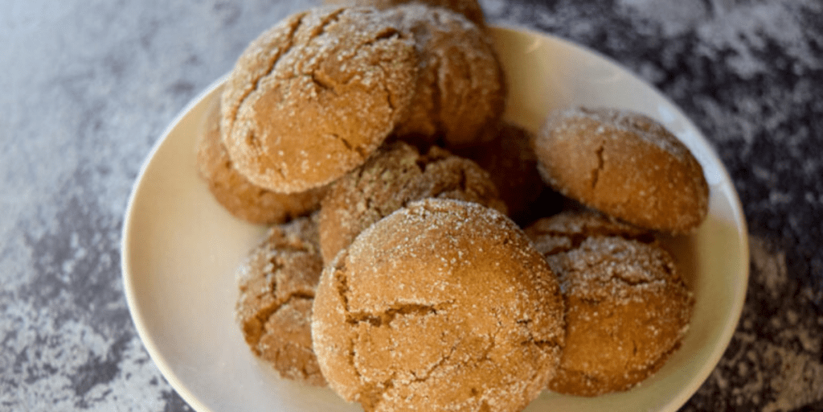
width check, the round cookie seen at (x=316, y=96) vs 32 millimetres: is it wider Yes.
